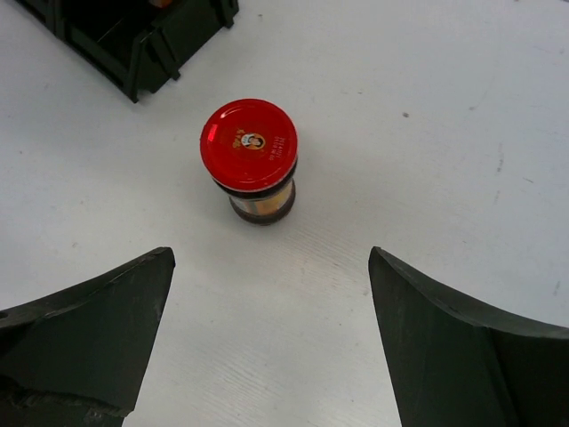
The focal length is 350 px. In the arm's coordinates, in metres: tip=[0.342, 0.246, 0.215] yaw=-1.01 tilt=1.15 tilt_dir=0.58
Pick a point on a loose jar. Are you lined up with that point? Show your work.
Loose jar: pixel (249, 160)
Spot straight below the gripper: (284, 288)
Offset right in the image ≈ -0.019 m
Offset up in the image ≈ 0.072 m
Image right, in the arm's axes = (cos(yaw), sin(yaw)) = (cos(-1.01), sin(-1.01)) = (0.532, -0.847)
Image up, in the arm's axes = (-sin(yaw), cos(yaw)) = (0.847, 0.532)
Move = offset right × image right + offset up × image up = -0.019 × (0.532, -0.847) + 0.072 × (0.847, 0.532) = (0.051, 0.054) m
Target = tip + move = (0.342, 0.246) + (0.051, 0.054) = (0.393, 0.300) m
Distance to move = √(0.051² + 0.054²) = 0.074 m
Lined up (within 0.02 m)? 0.074 ≥ 0.02, so no
